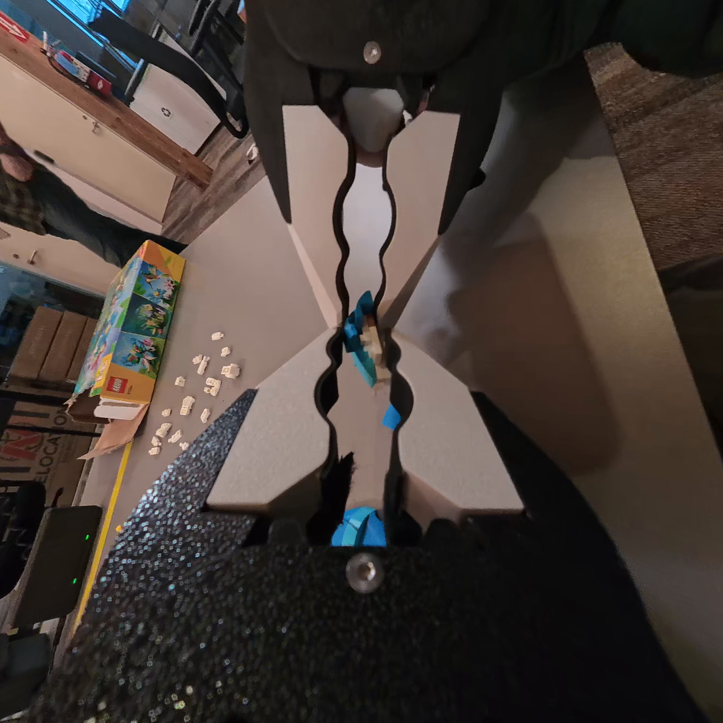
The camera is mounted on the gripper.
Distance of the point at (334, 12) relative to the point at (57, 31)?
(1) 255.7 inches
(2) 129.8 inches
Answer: 1
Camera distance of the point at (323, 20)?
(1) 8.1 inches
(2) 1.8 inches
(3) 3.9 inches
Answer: 3
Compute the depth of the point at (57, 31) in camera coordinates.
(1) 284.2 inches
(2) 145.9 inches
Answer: 2
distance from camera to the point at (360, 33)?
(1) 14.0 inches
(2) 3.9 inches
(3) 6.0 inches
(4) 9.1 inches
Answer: 2
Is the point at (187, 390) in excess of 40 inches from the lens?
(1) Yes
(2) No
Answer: 2
